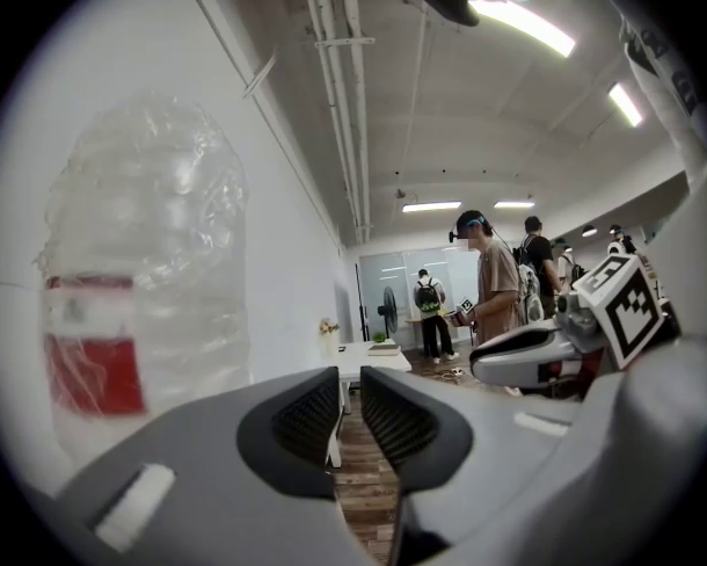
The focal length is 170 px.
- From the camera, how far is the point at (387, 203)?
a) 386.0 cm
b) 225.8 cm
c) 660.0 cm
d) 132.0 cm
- a
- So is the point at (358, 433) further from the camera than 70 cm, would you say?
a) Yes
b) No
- a
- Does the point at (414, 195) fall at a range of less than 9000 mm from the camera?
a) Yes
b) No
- a
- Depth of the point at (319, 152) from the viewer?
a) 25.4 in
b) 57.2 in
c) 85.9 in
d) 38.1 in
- c
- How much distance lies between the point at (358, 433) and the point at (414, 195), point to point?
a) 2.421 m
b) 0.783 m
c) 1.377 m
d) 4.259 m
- d
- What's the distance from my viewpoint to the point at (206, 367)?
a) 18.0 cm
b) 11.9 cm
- b
